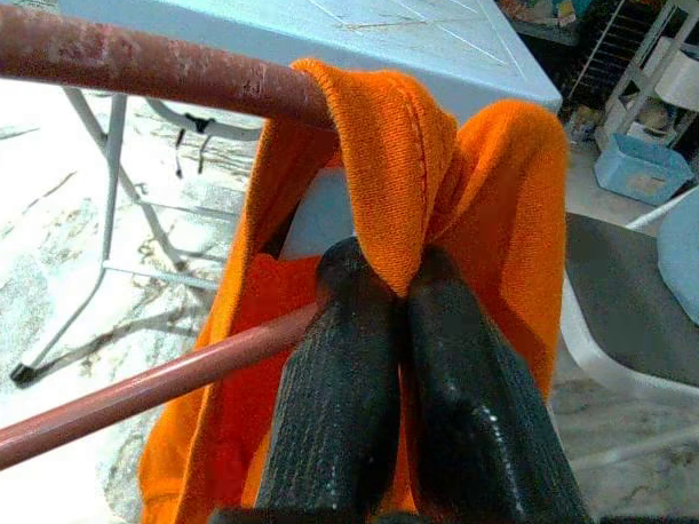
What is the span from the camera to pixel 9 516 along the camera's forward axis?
27.52 inches

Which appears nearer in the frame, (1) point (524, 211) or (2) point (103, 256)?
(1) point (524, 211)

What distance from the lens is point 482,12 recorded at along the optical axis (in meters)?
0.532

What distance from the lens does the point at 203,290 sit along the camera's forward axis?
1052 mm

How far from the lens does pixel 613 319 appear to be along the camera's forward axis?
67.7cm

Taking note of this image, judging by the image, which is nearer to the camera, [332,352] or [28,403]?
[332,352]

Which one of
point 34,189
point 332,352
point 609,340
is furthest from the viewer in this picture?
point 34,189

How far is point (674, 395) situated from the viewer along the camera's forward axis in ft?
1.998

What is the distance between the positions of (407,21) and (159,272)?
2.610 feet

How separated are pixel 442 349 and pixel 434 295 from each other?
0.010 metres

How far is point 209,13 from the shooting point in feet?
1.051

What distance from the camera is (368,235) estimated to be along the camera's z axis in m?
0.076

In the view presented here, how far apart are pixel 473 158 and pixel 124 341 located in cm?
96.9

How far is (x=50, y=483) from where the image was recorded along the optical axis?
736 mm

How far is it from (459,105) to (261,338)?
1.012 feet

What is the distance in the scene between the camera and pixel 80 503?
0.726 meters

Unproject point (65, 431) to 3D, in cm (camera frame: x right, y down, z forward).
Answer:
(-5.1, 3.1, 8.4)

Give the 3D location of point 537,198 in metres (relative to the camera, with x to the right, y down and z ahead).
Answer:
(0.042, -0.014, 0.103)

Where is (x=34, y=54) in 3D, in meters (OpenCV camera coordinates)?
(-0.038, -0.025, 0.056)

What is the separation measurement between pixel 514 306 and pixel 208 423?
0.074m

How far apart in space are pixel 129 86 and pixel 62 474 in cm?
88.8

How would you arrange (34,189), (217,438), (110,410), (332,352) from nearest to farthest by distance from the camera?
(332,352)
(110,410)
(217,438)
(34,189)

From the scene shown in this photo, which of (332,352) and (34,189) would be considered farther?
(34,189)
